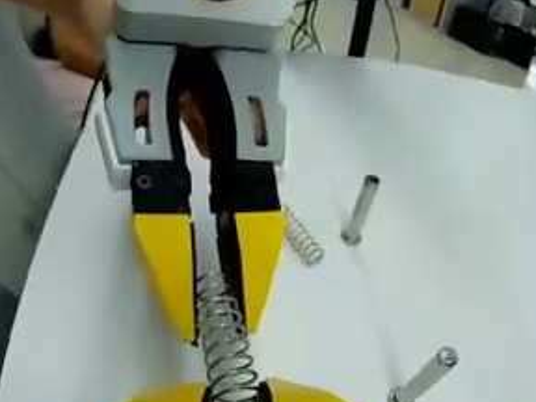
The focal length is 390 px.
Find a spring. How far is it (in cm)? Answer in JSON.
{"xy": [233, 378], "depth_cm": 12.3}
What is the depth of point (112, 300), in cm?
24.1
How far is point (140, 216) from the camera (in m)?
0.145
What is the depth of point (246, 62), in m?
0.173
